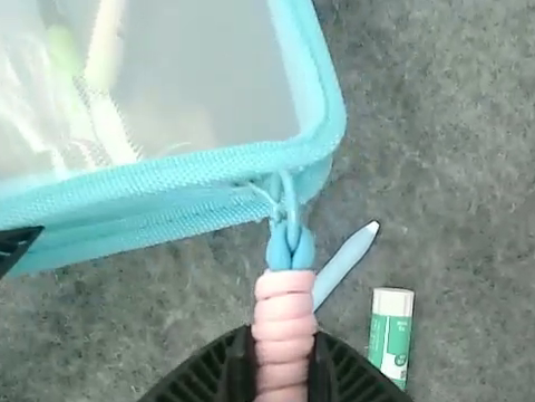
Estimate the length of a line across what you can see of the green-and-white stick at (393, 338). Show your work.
True size ≈ 2.0 cm
Edges: (369, 336), (410, 340)
Apparent size = √((410 − 369)² + (340 − 336)²) = 41 px
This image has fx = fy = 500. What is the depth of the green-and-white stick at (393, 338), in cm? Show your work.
Distance = focal length × true size ÷ apparent size = 500 × 2.0 ÷ 41 = 24.4 cm
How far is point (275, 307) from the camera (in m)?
0.133
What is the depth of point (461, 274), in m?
0.259
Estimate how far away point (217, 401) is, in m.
0.105
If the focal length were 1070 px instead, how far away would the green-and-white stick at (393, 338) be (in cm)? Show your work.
Distance = focal length × true size ÷ apparent size = 1070 × 2.0 ÷ 41 = 52.2 cm
